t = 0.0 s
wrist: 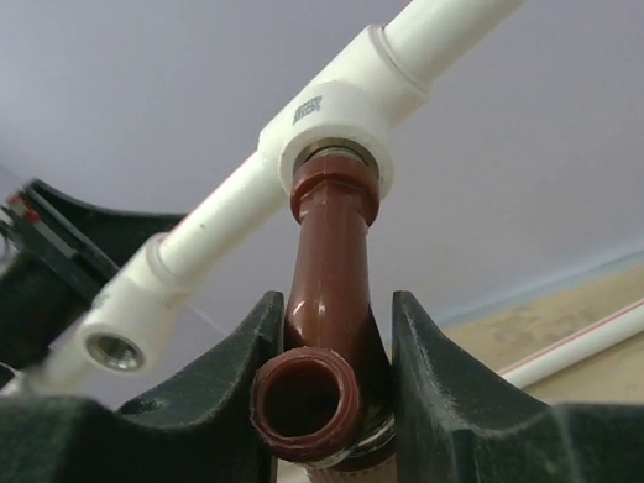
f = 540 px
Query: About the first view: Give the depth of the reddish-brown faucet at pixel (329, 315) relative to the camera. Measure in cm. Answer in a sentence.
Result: The depth is 11.5 centimetres.
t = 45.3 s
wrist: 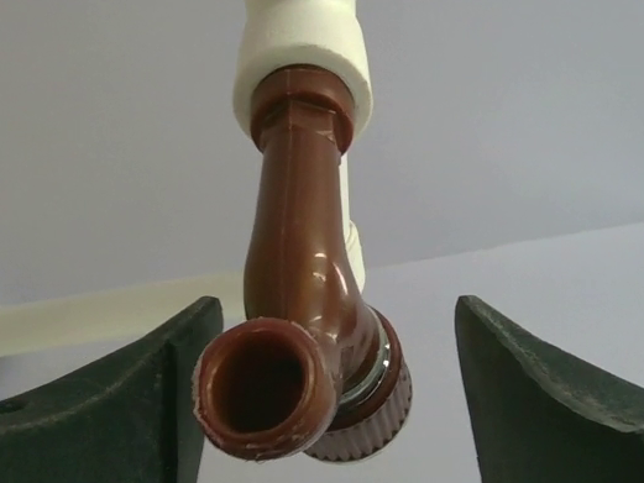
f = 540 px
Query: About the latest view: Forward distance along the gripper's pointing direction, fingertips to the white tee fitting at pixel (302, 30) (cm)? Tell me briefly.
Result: 4.5 centimetres.
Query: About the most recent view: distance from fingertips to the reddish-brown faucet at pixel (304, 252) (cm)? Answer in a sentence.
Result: It's 4.4 centimetres.
